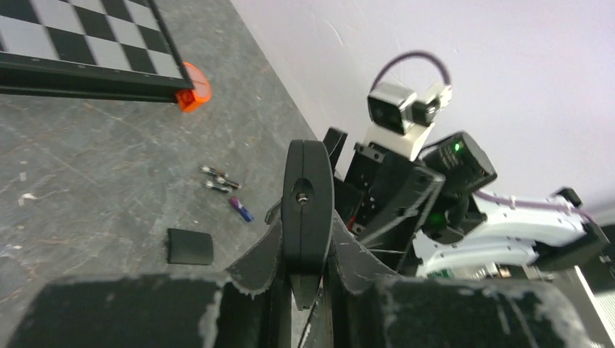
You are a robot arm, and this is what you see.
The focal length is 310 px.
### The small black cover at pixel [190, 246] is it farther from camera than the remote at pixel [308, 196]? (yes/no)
yes

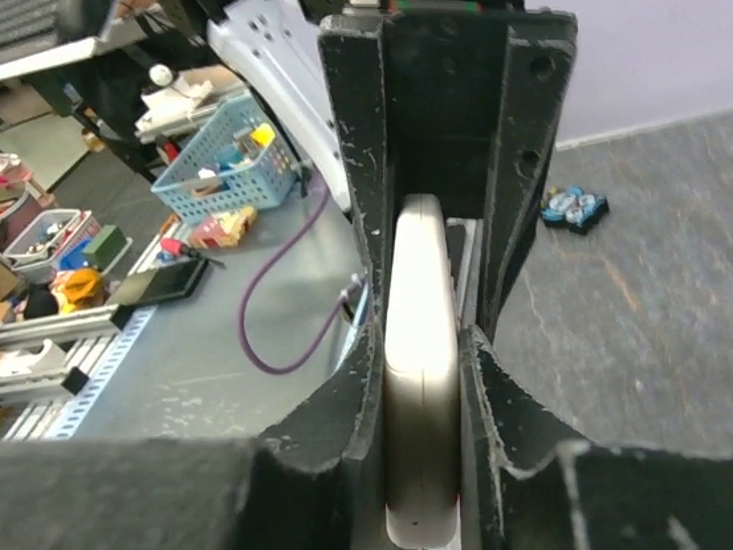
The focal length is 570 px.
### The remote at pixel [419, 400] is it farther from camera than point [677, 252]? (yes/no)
no

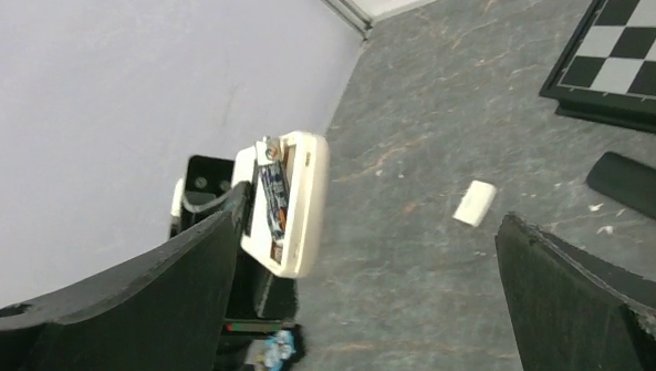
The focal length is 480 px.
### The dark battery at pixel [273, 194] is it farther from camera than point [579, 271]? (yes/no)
yes

